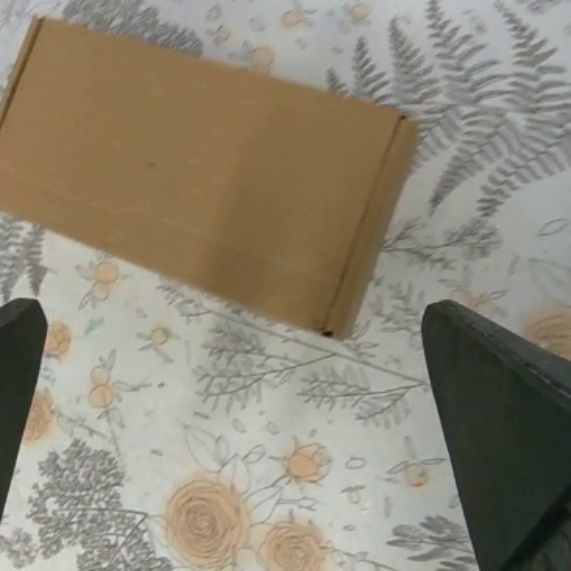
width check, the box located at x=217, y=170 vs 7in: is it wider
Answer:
No
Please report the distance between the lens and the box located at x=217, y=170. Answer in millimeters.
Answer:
Approximately 278mm.
